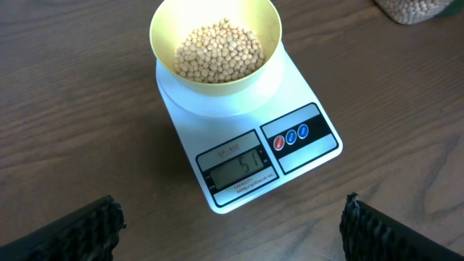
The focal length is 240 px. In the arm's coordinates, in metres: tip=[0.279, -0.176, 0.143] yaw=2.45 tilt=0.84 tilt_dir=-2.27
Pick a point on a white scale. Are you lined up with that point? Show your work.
White scale: at (258, 135)
Going straight down, the gripper lands at: (231, 221)
Offset right in the image ≈ 0.026 m
Offset up in the image ≈ 0.083 m
Image right, in the arm's axes = (cos(yaw), sin(yaw)) = (cos(2.45), sin(2.45)) = (-0.770, 0.638)
Image up, in the arm's axes = (-sin(yaw), cos(yaw)) = (-0.638, -0.770)
Move = offset right × image right + offset up × image up = 0.026 × (-0.770, 0.638) + 0.083 × (-0.638, -0.770) = (-0.073, -0.047) m
Target = tip + move = (0.279, -0.176) + (-0.073, -0.047) = (0.206, -0.223) m
Length of the move = √((-0.073)² + (-0.047)²) = 0.087 m
Lined up (within 0.02 m)? 0.087 ≥ 0.02, so no
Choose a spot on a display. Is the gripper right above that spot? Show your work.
Display: at (245, 164)
Going straight down, the gripper lands at: (231, 221)
Offset right in the image ≈ 0.012 m
Offset up in the image ≈ 0.053 m
Image right, in the arm's axes = (cos(yaw), sin(yaw)) = (cos(2.45), sin(2.45)) = (-0.770, 0.638)
Image up, in the arm's axes = (-sin(yaw), cos(yaw)) = (-0.638, -0.770)
Move = offset right × image right + offset up × image up = 0.012 × (-0.770, 0.638) + 0.053 × (-0.638, -0.770) = (-0.043, -0.033) m
Target = tip + move = (0.279, -0.176) + (-0.043, -0.033) = (0.236, -0.209) m
Length of the move = √((-0.043)² + (-0.033)²) = 0.054 m
Lined up (within 0.02 m)? 0.054 ≥ 0.02, so no
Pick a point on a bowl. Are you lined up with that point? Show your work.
Bowl: at (181, 15)
Going straight down, the gripper lands at: (231, 221)
Offset right in the image ≈ -0.054 m
Offset up in the image ≈ 0.192 m
Image right, in the arm's axes = (cos(yaw), sin(yaw)) = (cos(2.45), sin(2.45)) = (-0.770, 0.638)
Image up, in the arm's axes = (-sin(yaw), cos(yaw)) = (-0.638, -0.770)
Move = offset right × image right + offset up × image up = -0.054 × (-0.770, 0.638) + 0.192 × (-0.638, -0.770) = (-0.081, -0.182) m
Target = tip + move = (0.279, -0.176) + (-0.081, -0.182) = (0.198, -0.358) m
Length of the move = √((-0.081)² + (-0.182)²) = 0.199 m
Lined up (within 0.02 m)? 0.199 ≥ 0.02, so no
